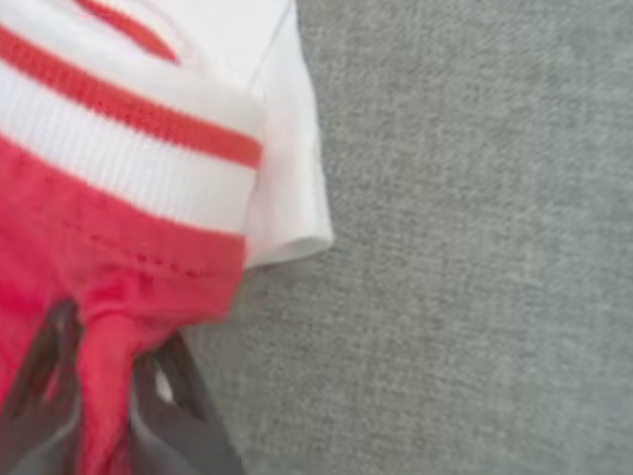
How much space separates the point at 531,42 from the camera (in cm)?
11.1

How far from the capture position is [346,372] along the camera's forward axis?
0.10 m

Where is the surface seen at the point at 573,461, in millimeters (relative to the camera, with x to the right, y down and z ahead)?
(32, 29, 98)

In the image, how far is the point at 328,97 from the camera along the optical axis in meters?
0.11

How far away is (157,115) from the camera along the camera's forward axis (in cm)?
7.5

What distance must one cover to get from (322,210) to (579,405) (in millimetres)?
42

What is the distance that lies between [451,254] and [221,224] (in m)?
0.04

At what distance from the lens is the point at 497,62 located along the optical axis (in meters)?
0.11

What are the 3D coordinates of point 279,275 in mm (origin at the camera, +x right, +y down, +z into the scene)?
(-6, 6, 101)

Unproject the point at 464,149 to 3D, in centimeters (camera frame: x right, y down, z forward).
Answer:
(2.0, -1.3, 10.7)

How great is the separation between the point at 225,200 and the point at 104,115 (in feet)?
0.06

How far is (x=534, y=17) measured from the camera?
112mm

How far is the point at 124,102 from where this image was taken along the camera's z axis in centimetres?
7.3

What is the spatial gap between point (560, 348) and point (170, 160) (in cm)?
5.8

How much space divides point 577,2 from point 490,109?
0.02 meters

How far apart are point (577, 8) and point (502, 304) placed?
46mm

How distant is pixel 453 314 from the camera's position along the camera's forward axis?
0.333 ft

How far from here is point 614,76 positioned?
0.361 feet
